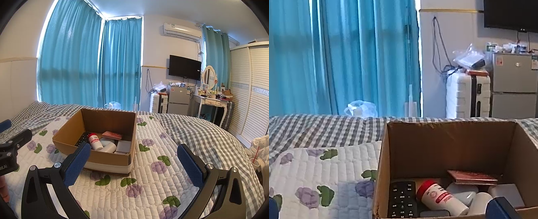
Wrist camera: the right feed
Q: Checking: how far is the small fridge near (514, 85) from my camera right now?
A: The small fridge near (514, 85) sits about 1.80 meters away.
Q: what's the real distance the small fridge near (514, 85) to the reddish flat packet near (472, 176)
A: Looks like 1.63 meters.
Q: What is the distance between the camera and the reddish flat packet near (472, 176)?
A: The reddish flat packet near (472, 176) sits about 0.38 meters away.
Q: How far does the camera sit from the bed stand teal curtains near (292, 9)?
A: About 1.63 meters from the camera.
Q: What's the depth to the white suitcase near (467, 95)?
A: Around 1.80 meters.
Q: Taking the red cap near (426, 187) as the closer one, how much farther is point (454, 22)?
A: Roughly 1.72 meters farther from the camera.
